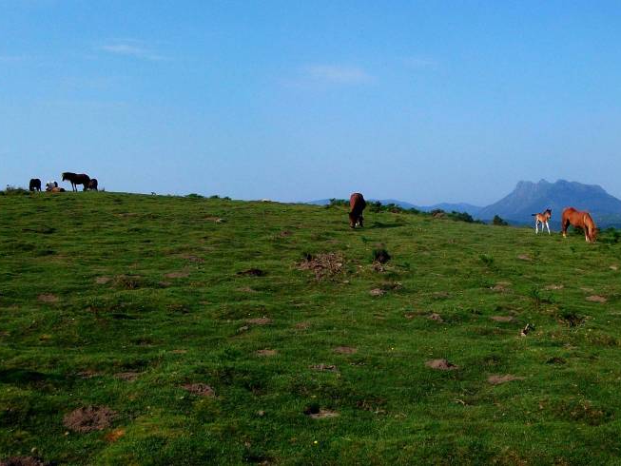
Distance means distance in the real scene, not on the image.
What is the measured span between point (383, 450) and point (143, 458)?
13.4 ft

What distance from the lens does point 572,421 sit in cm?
1230

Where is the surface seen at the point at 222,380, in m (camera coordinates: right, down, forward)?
(-1.96, 3.29, 13.85)

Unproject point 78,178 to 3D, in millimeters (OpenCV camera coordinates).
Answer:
(-20825, -4910, 56552)

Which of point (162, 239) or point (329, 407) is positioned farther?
point (162, 239)

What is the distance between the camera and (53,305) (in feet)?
64.1

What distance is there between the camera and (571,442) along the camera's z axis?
1120 cm

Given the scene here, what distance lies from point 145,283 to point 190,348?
24.2 feet

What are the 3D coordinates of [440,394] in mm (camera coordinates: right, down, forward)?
(2960, 3662, 13964)

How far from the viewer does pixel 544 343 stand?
704 inches

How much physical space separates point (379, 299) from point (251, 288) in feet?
16.0

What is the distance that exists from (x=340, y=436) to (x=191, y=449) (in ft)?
9.04

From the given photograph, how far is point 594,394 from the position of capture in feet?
44.8

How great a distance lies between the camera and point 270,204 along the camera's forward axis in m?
51.6

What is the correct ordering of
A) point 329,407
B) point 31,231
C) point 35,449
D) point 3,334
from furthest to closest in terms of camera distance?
point 31,231
point 3,334
point 329,407
point 35,449

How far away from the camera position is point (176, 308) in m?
20.2

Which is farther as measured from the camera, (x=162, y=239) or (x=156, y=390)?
(x=162, y=239)

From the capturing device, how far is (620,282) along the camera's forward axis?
90.4 feet

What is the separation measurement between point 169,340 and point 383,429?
757cm

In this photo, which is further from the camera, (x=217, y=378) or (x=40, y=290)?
(x=40, y=290)

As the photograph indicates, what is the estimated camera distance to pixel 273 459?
34.9 ft

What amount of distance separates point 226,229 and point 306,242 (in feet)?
18.2

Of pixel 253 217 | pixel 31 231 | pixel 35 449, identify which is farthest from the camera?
pixel 253 217
